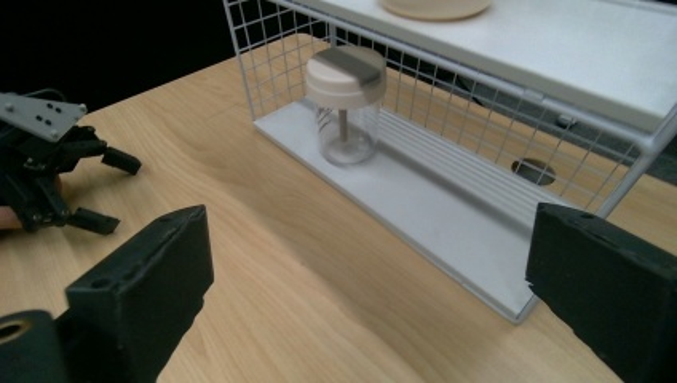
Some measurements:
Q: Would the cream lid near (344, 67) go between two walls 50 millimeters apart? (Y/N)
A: N
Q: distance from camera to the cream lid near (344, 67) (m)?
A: approximately 0.335 meters
